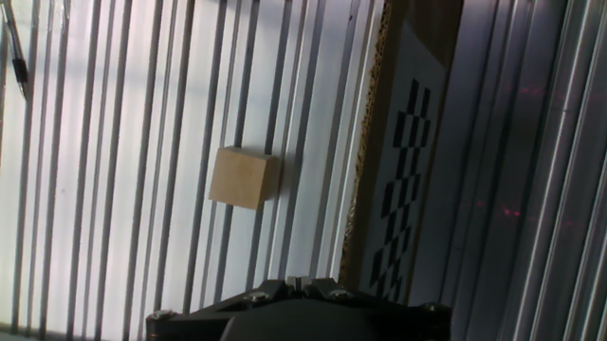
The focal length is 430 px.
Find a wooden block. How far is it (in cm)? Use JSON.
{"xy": [245, 174], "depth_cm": 48.7}
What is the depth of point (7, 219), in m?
0.582
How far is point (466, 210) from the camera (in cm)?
52.8
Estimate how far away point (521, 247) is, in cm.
52.7
